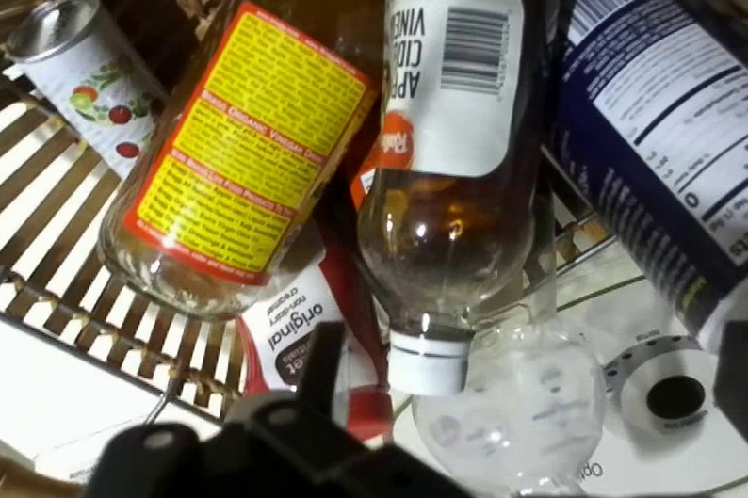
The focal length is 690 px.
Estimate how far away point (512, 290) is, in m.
0.310
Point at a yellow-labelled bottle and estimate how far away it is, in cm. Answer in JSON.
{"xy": [249, 154], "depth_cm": 24.8}
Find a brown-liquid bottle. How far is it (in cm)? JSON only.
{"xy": [450, 239], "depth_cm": 22.6}
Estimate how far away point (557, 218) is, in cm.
32.5
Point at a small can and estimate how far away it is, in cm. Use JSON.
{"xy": [88, 85], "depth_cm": 27.1}
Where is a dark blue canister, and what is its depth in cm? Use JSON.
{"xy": [705, 106], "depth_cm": 22.0}
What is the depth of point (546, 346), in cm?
30.6
